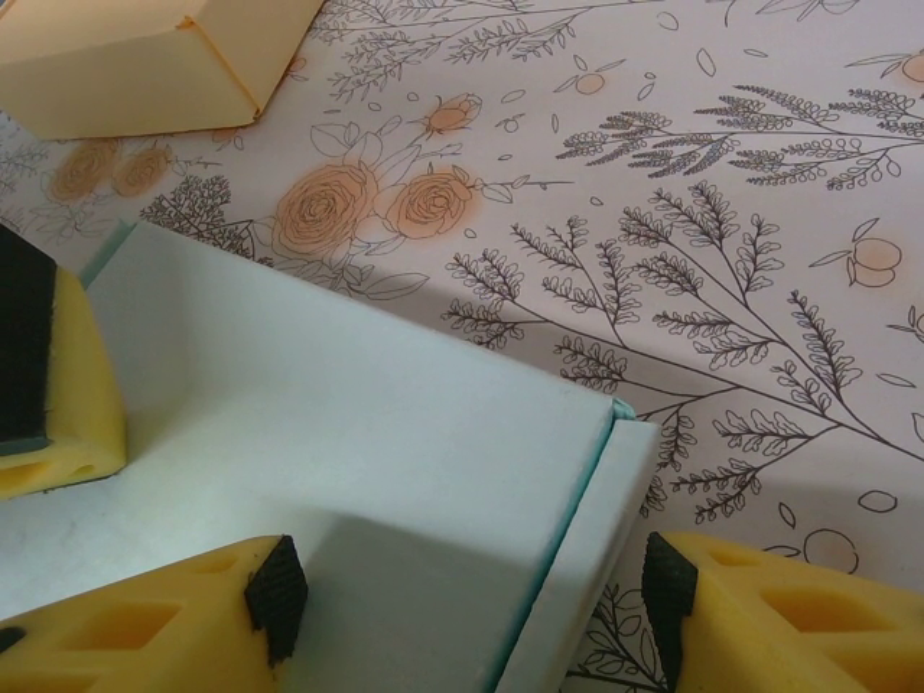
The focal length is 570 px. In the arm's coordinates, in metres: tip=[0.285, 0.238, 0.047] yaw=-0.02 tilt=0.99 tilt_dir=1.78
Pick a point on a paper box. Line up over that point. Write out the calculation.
Paper box: at (91, 68)
Where the gripper would land: (473, 561)
Error right in the image ≈ -0.155 m
Error up in the image ≈ 0.195 m
Image right, in the arm's axes = (cos(yaw), sin(yaw)) = (cos(-0.02), sin(-0.02)) = (1.000, -0.020)
Image up, in the arm's axes = (-sin(yaw), cos(yaw)) = (0.020, 1.000)
Move = error right × image right + error up × image up = -0.155 × (1.000, -0.020) + 0.195 × (0.020, 1.000) = (-0.151, 0.198) m
Target = tip + move = (0.285, 0.238) + (-0.151, 0.198) = (0.134, 0.436) m
Distance to move = √((-0.151)² + 0.198²) = 0.249 m
Lined up to begin with (within 0.02 m)? 0.249 ≥ 0.02, so no
